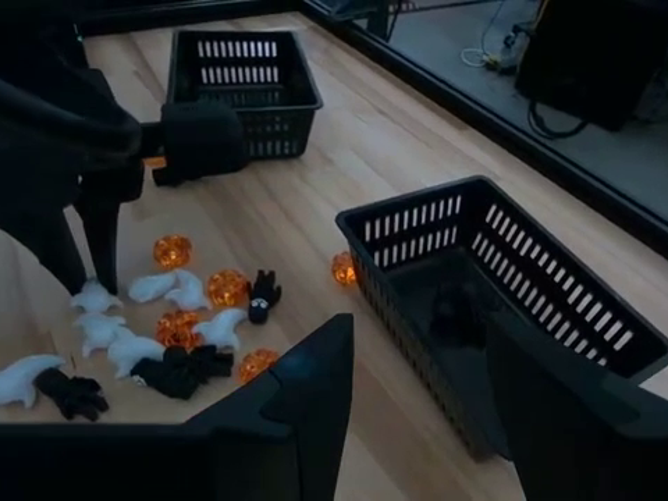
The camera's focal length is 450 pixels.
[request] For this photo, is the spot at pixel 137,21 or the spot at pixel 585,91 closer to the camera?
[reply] The spot at pixel 137,21.
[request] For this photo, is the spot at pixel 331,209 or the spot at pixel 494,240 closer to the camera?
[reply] The spot at pixel 494,240.
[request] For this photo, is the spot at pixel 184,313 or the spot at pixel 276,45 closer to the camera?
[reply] The spot at pixel 184,313.
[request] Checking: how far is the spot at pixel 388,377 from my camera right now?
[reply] Around 24.7 cm.
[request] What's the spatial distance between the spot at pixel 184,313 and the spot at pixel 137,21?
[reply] Around 45.1 cm.
